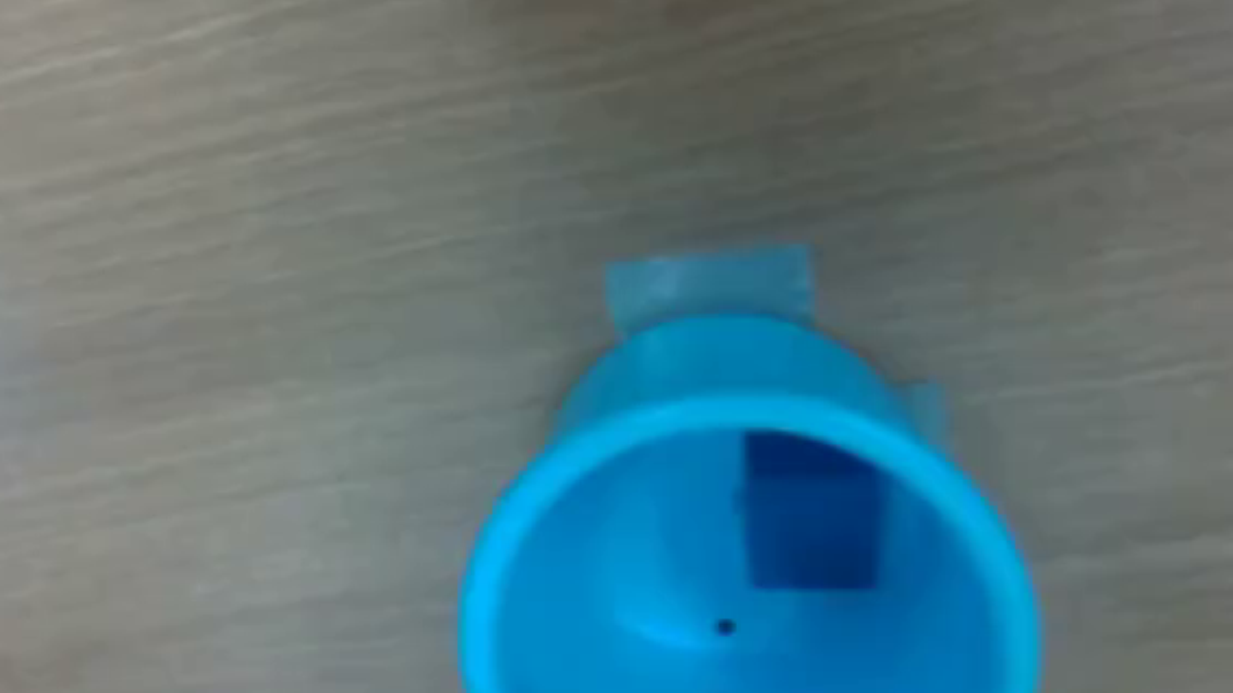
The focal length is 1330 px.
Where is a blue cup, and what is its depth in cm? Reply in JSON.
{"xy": [735, 528], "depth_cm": 30.4}
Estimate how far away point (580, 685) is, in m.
0.285
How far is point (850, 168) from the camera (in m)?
0.276
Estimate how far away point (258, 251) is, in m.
0.297
